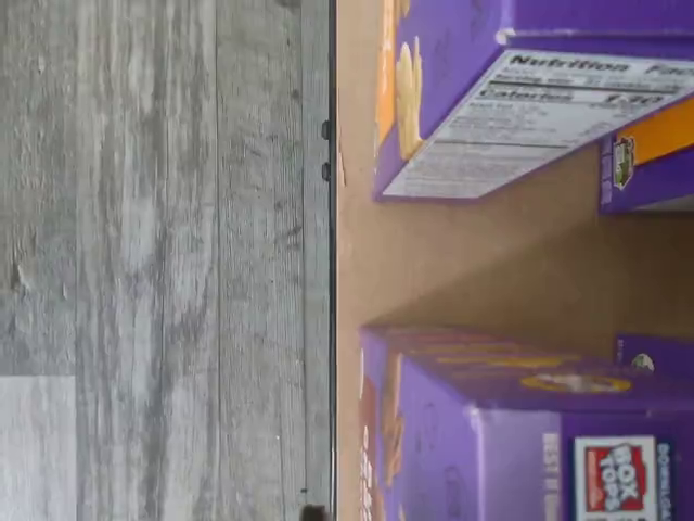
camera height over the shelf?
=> 0.30 m
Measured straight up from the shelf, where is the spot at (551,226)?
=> 0.00 m
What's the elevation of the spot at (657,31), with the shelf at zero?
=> 0.20 m
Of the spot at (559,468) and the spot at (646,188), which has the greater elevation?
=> the spot at (559,468)
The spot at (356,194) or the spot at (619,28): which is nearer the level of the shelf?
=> the spot at (356,194)
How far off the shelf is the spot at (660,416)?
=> 0.20 m
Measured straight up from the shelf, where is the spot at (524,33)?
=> 0.20 m
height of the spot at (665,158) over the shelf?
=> 0.05 m
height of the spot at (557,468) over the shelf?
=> 0.20 m
